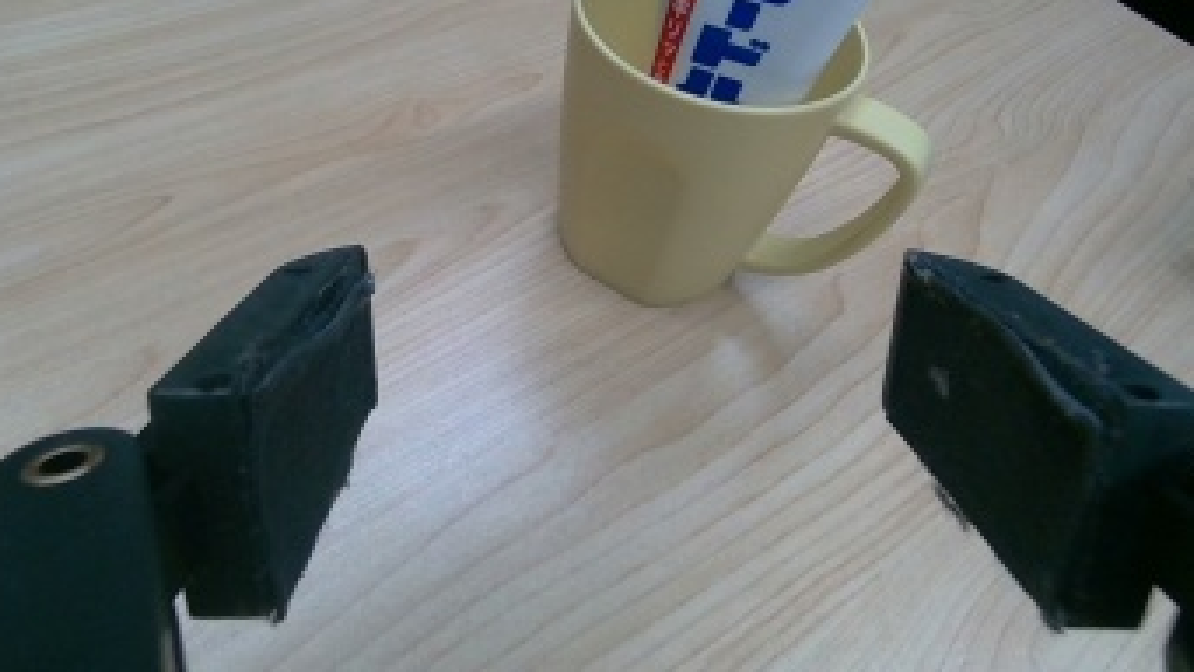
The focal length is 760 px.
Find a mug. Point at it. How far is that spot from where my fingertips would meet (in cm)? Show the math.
Where the fingertips would meet: pixel (626, 296), depth ~ 11.2 cm
Mug: pixel (684, 166), depth ~ 21.1 cm
Forward = object depth - fingertip depth = 21.1 - 11.2 = 9.9 cm
Right of the fingertips ~ 2.6 cm
Down from the fingertips ~ -3.0 cm
Total distance = sqrt(forward**2 + right**2 + down**2) = sqrt(9.9**2 + 2.6**2 + (-3.0)**2) = 10.7 cm
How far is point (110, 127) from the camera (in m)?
0.295
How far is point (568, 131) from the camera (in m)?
0.240
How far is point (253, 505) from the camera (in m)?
0.068
